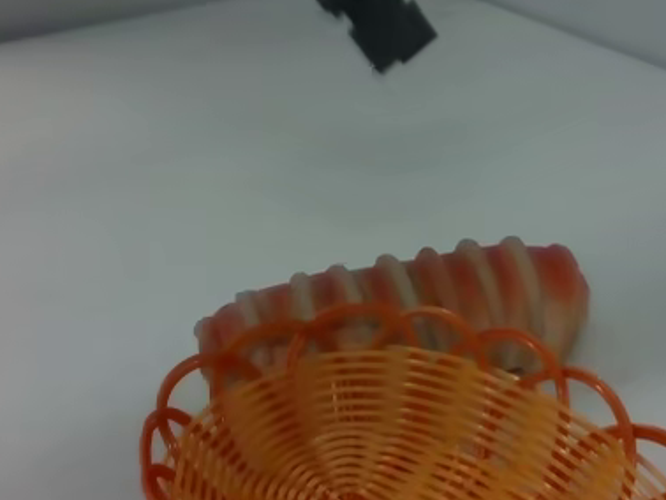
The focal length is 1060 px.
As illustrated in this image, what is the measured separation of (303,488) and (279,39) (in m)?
0.53

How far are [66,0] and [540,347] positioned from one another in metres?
0.65

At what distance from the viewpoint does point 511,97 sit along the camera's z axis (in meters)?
0.66

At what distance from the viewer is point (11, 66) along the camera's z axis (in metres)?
0.81

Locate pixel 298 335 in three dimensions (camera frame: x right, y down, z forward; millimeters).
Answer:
(-12, 29, 363)

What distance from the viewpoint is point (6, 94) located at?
2.479 ft

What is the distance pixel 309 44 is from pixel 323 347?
467 mm

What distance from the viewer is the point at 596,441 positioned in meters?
0.31

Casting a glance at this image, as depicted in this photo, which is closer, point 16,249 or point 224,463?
point 224,463

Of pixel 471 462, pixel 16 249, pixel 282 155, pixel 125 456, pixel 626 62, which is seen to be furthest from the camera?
pixel 626 62

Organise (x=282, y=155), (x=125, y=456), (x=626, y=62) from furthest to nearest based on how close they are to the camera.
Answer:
(x=626, y=62) → (x=282, y=155) → (x=125, y=456)

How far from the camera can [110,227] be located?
546 mm

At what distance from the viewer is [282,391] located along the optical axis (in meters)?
0.35

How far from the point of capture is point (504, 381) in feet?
1.10

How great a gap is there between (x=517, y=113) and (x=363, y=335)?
306 millimetres

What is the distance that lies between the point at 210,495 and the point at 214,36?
56.5 centimetres

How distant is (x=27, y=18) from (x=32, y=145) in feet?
0.80

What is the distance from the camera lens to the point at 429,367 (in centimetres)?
34.8

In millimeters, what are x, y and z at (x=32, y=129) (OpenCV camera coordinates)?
(-187, -75, 684)

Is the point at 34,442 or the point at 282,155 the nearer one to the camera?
the point at 34,442

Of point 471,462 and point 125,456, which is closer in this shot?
point 471,462

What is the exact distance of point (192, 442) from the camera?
331 millimetres

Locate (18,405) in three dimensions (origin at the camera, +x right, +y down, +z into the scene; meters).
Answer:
(-0.120, 0.060, 0.414)
